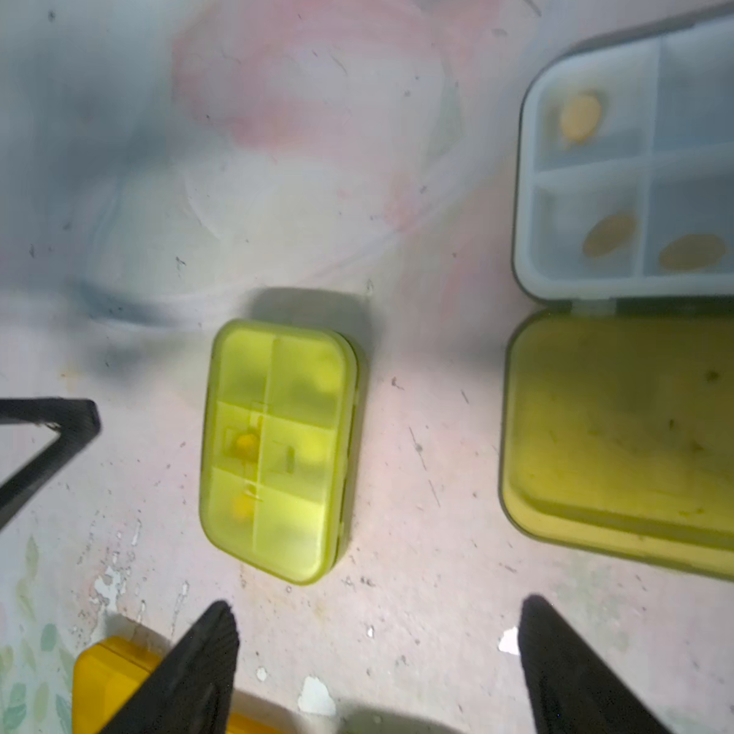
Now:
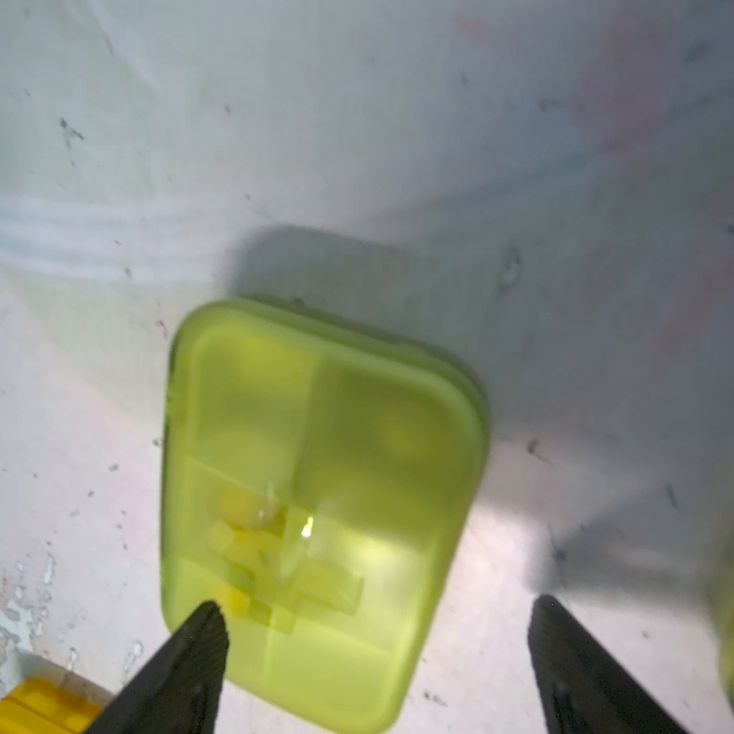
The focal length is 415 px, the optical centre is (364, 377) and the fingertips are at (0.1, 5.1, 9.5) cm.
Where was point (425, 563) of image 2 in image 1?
[332, 442]
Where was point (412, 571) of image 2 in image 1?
[328, 452]
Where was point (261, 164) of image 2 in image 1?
[261, 262]
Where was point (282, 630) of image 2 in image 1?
[260, 499]
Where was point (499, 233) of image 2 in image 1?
[362, 274]
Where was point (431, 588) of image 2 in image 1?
[337, 461]
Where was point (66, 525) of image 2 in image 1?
[151, 494]
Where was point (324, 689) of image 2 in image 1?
[286, 549]
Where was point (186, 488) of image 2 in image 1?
[217, 423]
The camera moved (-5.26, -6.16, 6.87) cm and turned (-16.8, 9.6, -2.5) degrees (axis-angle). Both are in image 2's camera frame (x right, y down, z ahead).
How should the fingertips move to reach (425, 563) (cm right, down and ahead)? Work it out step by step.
Match in image 1: (332, 442)
Lens distortion: small
Without the rotation = (332, 442) rotated by (16.8, -9.6, 2.5) degrees = (260, 316)
Shift in y = 316 − 563 = -247 px
Pixels from centre = 316 − 377 = -61 px
Depth = (focal length × move down − pixels from centre × move ahead) / shift = (415 × (-6.16) − (-61) × 6.87) / (-247) = (-2556.4 − (-419.07)) / (-247) = -2137.33 / (-247) = 8.7 cm
Right of the camera ≈ 1.3 cm
Down from the camera ≈ 3.6 cm
From the fingertips = (right, down, depth) − fingertips = (1.3, 3.6, 8.7) − (0.1, 5.1, 9.5) = (1.2, -1.5, -0.8) cm
If I closed now, would that point be between the fingertips? maybe
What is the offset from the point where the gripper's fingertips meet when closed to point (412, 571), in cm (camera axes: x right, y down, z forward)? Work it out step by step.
Match in image 1: (328, 452)
Lens distortion: small
Without the rotation = (328, 452) rotated by (16.8, -9.6, 2.5) degrees = (256, 326)
Shift in y = 326 − 571 = -245 px
Pixels from centre = 326 − 377 = -51 px
Depth = (focal length × move down − pixels from centre × move ahead) / shift = (415 × (-6.16) − (-51) × 6.87) / (-245) = (-2556.4 − (-350.37)) / (-245) = -2206.03 / (-245) = 9.0 cm
Right of the camera ≈ 1.0 cm
Down from the camera ≈ 3.9 cm
From the fingertips = (right, down, depth) − fingertips = (1.0, 3.9, 9.0) − (0.1, 5.1, 9.5) = (0.9, -1.2, -0.5) cm
If I closed now, would that point be between the fingertips? maybe
